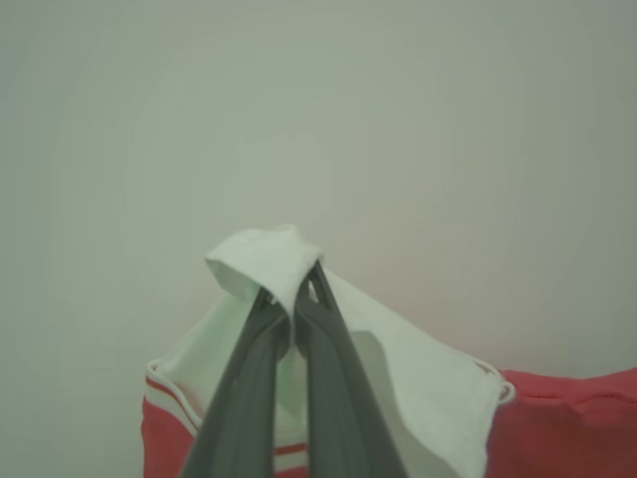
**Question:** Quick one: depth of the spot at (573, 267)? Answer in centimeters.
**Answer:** 38.4 cm.

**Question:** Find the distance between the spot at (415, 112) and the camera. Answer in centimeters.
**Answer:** 28.2 cm.

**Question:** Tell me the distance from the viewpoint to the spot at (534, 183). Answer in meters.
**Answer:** 0.360 m.

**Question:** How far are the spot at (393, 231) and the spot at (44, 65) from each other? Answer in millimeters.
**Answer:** 269 mm.

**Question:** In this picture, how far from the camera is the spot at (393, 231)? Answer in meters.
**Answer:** 0.284 m.

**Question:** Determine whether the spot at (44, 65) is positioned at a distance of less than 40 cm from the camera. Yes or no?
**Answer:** Yes.

